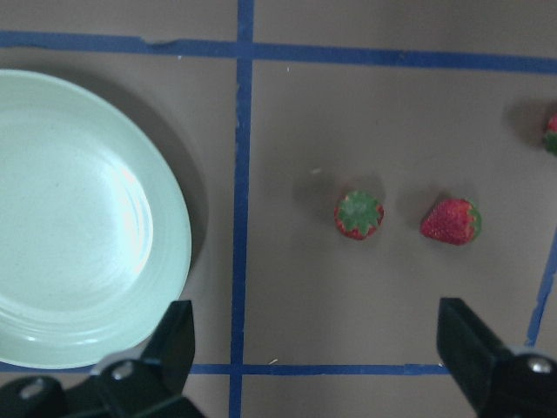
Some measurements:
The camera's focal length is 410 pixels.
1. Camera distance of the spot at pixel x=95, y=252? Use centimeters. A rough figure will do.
~28 centimeters
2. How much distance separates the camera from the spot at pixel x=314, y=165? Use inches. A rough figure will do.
~11 inches
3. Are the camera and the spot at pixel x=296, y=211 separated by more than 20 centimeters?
yes
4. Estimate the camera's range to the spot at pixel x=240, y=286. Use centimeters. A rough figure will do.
~30 centimeters
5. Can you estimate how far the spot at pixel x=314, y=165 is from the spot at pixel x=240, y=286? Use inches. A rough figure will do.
~4 inches
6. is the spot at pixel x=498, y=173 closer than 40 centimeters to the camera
yes
